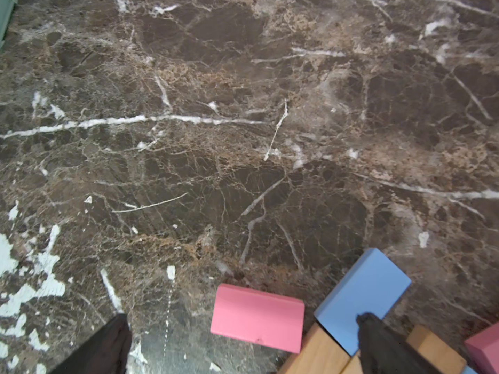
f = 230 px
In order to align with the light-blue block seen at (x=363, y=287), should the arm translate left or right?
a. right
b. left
a
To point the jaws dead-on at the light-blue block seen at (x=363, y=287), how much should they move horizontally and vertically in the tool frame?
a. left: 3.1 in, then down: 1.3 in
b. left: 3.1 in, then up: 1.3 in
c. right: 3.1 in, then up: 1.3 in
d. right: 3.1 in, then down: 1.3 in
d
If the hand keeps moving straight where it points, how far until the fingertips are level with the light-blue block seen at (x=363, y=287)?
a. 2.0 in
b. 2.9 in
a
